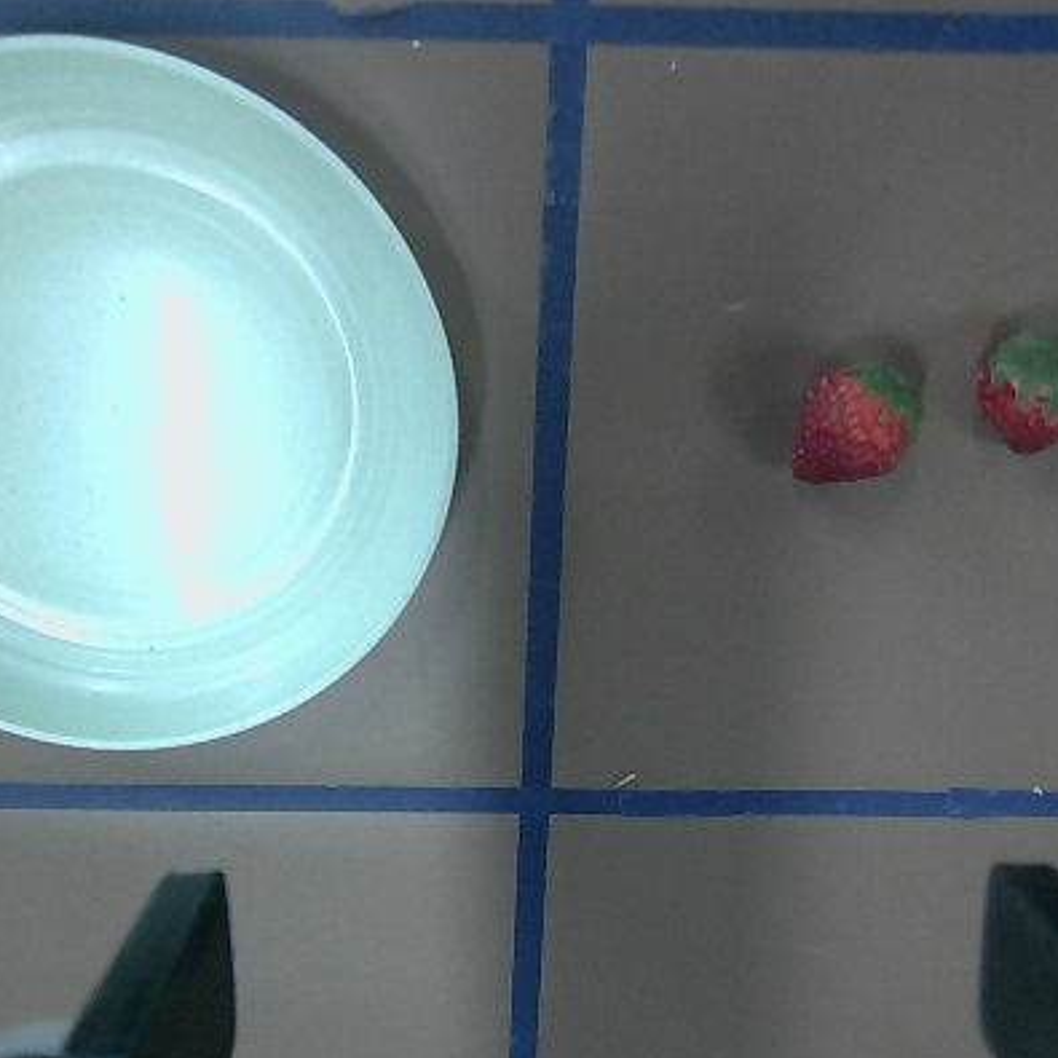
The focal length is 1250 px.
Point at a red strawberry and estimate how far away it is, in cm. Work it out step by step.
Location: (863, 408)
Edge pixels: (802, 423), (920, 423)
Apparent span = 920 - 802 = 118 px
Actual span ≈ 3.2 cm
Distance from the camera = focal length · actual span / apparent span = 1250 · 3.2 / 118 = 33.9 cm
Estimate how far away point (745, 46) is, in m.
0.331
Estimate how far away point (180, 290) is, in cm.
34.5
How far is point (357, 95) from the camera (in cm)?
33.3
